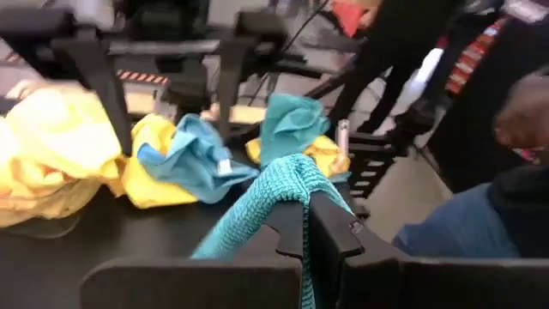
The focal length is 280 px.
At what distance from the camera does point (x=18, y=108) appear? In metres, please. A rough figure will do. 0.40 m
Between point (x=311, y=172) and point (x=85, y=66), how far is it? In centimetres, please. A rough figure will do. 17 cm
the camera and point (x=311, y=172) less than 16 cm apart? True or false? true
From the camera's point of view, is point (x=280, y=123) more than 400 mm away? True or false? true
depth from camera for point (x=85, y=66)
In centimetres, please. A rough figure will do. 18 cm
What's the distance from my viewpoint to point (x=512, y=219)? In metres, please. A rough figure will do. 0.64 m
